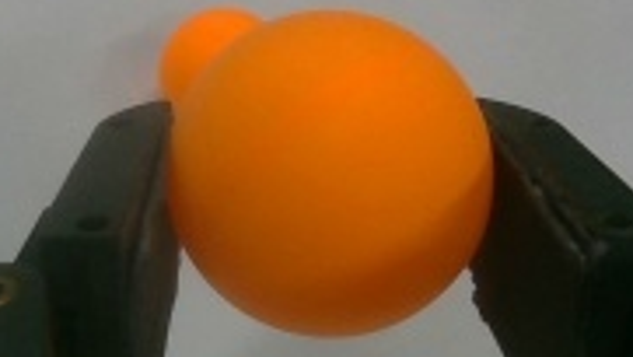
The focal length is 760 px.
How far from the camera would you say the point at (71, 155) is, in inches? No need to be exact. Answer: 9 in
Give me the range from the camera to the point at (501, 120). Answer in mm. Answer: 87 mm
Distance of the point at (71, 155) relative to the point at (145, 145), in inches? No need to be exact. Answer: 6 in
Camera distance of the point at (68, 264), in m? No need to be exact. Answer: 0.07 m
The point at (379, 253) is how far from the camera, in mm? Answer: 74 mm
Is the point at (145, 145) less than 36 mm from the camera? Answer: no
